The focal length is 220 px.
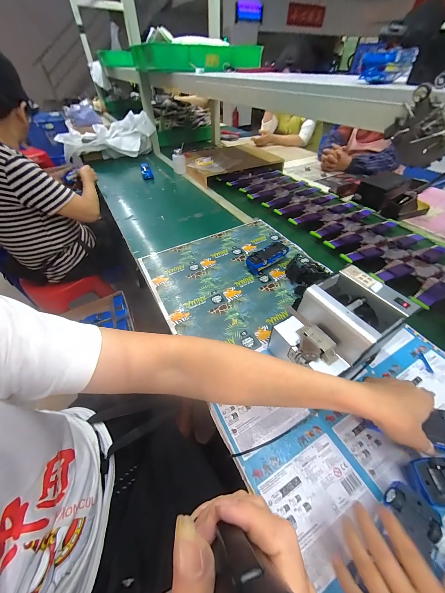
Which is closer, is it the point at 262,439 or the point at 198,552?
the point at 198,552

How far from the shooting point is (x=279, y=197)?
0.901 m

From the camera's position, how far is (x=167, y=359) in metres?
0.260

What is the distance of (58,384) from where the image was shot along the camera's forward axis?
0.691 feet

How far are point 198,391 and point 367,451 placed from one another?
0.283 meters

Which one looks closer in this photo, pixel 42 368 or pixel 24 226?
pixel 42 368

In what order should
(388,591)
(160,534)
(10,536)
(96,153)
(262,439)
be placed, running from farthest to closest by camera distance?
(96,153) → (160,534) → (262,439) → (10,536) → (388,591)

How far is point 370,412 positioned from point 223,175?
1.087 meters

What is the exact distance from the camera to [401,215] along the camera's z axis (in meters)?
0.761

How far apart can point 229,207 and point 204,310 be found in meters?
0.547

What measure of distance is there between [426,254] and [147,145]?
1.583 meters

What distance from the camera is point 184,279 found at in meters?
0.599

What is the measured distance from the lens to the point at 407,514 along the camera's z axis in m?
0.255

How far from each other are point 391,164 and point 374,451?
4.320 ft

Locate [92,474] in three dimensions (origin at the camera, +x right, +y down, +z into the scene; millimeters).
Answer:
(-213, 292, 353)

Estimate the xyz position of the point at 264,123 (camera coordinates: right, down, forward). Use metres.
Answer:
(0.323, -1.314, 1.641)

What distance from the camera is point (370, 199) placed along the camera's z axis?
32.89 inches

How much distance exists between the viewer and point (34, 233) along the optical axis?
794mm

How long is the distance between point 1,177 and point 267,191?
2.974 ft

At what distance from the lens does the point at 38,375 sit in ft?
0.656

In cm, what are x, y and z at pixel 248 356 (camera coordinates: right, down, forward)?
(3.3, 7.7, 28.0)

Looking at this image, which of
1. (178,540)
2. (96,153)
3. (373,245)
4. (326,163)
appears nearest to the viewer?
(178,540)
